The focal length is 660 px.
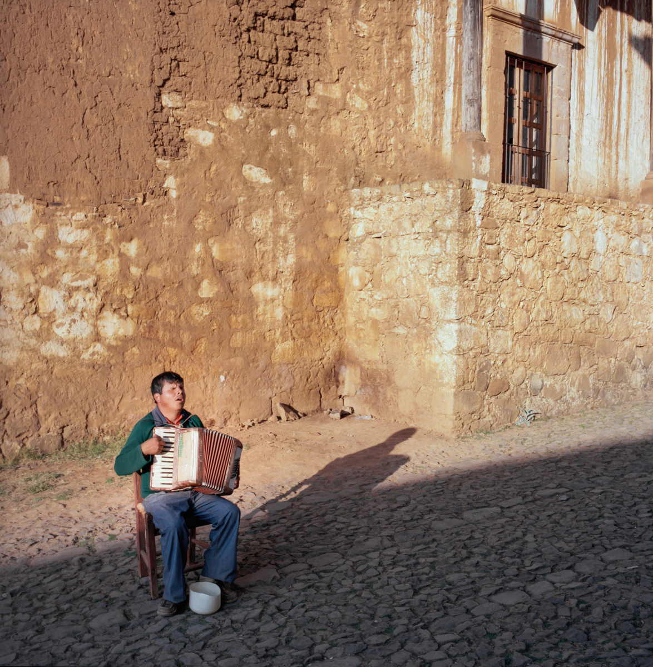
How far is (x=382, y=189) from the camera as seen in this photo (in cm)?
656

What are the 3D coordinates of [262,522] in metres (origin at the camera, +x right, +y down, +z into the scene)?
(-0.41, 1.21, 4.25)

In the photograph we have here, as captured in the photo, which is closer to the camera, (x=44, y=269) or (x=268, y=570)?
(x=268, y=570)

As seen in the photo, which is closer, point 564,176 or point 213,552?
point 213,552

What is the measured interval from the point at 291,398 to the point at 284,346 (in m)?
0.54

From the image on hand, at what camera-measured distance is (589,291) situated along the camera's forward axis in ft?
23.4

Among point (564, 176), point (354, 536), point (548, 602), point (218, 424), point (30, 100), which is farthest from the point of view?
point (564, 176)

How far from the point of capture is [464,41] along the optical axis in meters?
6.91

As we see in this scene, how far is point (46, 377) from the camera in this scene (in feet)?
17.7

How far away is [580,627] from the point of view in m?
2.77

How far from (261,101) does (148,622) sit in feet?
16.1

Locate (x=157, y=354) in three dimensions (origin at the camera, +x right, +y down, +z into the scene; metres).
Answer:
(-1.50, 0.19, 5.88)

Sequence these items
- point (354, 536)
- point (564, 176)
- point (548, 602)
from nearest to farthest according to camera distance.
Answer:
1. point (548, 602)
2. point (354, 536)
3. point (564, 176)

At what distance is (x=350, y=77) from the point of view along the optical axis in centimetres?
691

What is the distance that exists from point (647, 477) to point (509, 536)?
61.5 inches

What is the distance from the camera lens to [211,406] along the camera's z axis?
6.22 meters

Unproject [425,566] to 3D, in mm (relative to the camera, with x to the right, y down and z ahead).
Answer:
(523, 1230, 3498)

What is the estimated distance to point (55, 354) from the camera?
214 inches

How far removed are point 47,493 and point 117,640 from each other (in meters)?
2.19

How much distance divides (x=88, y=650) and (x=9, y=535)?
5.18 feet

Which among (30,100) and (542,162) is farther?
(542,162)

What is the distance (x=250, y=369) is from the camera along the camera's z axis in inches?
253

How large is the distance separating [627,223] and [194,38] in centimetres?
503
